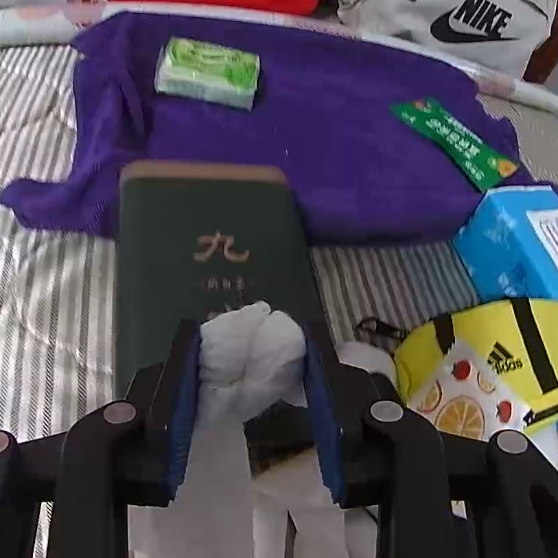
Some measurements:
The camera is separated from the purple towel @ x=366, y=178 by 29.1 centimetres.
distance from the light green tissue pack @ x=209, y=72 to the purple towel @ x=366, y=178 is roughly 13.5 centimetres
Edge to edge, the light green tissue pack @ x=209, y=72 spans 7.4 centimetres.
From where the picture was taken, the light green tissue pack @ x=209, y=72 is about 28.8 centimetres away.
